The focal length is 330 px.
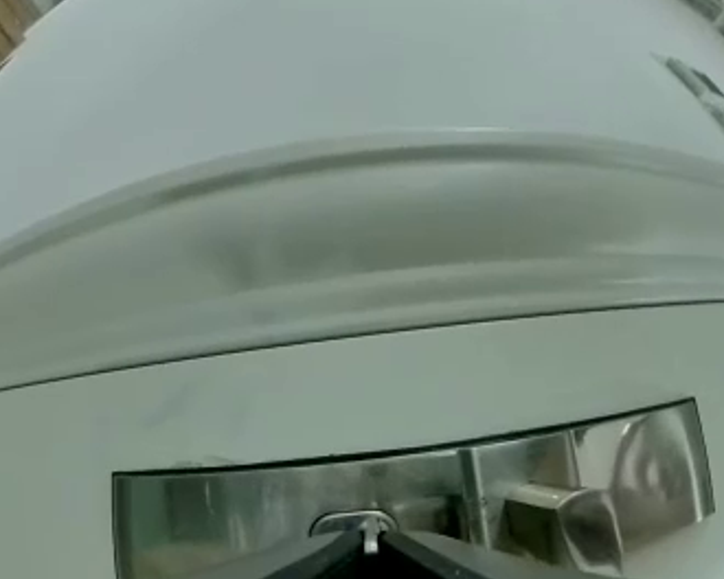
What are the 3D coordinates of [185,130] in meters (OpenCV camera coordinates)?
(-0.129, -0.123, 0.230)

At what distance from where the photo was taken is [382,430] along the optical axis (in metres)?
0.134

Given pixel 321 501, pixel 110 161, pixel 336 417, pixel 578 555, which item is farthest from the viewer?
pixel 110 161

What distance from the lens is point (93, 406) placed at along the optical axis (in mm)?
147

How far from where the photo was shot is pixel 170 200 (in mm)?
181

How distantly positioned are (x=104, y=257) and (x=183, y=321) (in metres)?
0.071

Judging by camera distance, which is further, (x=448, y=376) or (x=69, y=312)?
(x=69, y=312)

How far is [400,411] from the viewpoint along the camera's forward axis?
0.456ft

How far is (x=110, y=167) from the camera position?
0.722 feet

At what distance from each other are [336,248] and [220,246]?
2.42 inches

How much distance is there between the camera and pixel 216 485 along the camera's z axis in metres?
0.122

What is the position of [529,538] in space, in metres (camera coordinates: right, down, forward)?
(0.065, 0.091, 0.093)

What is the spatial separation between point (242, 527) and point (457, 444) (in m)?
0.102

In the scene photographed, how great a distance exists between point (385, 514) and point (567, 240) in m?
0.169

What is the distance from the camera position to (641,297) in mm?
164

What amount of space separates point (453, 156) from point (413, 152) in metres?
0.021

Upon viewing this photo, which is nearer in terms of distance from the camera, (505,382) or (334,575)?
(334,575)

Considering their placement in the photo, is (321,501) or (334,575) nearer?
(334,575)

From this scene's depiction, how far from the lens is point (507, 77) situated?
0.814 ft

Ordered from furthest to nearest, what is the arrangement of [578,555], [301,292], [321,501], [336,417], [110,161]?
[110,161], [301,292], [336,417], [321,501], [578,555]

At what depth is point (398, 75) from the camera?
0.250 meters

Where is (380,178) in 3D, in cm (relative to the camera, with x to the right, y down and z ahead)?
(1.0, -5.8, 17.6)

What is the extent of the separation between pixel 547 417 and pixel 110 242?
256 mm
